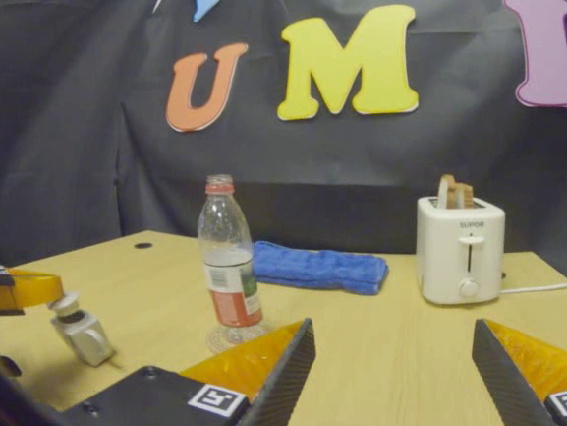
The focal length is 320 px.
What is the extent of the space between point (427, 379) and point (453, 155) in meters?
0.476

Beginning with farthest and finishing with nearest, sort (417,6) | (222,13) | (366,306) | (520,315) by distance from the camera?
(222,13) → (417,6) → (366,306) → (520,315)

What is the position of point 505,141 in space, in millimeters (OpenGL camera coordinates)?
(413, 154, -473)

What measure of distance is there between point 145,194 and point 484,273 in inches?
43.84

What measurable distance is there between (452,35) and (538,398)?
71.6 cm

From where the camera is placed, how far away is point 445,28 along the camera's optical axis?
50.5cm

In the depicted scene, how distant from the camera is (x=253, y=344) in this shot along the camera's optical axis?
5.06 inches

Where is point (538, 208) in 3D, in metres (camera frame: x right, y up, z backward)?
(0.494, 0.001, -0.471)

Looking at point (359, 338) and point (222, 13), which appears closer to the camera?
point (359, 338)

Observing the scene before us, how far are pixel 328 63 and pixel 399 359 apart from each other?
704mm

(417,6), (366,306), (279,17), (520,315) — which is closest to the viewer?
(520,315)

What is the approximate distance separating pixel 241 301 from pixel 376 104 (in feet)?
1.719

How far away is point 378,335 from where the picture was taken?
0.369 m

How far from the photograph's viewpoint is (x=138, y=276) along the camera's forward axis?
62.1 cm

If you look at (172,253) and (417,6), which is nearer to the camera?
(417,6)

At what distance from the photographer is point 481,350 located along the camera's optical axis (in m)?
0.111

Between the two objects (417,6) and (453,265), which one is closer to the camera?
(453,265)

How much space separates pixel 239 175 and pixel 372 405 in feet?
2.302

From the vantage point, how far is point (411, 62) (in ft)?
1.850

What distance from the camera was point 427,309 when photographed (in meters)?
0.414

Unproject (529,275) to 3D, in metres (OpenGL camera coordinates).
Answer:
(0.420, -0.143, -0.426)

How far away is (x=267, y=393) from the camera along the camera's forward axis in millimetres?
90

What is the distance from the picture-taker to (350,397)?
0.841ft
